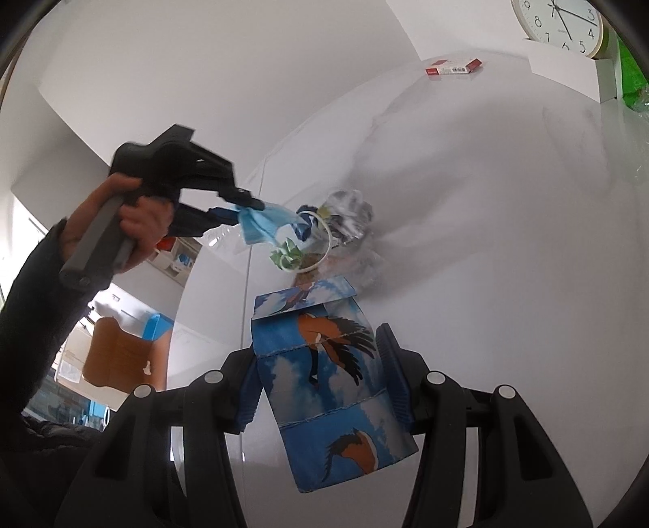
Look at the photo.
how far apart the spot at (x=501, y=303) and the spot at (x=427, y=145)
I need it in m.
approx. 0.260 meters
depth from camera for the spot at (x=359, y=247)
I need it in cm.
approx. 28.2 centimeters
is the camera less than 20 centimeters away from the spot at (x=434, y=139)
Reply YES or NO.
NO
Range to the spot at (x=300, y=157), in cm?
approx. 55.0 centimeters
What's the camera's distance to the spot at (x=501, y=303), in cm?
approx. 16.2 centimeters
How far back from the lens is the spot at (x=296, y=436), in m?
approx. 0.075 meters
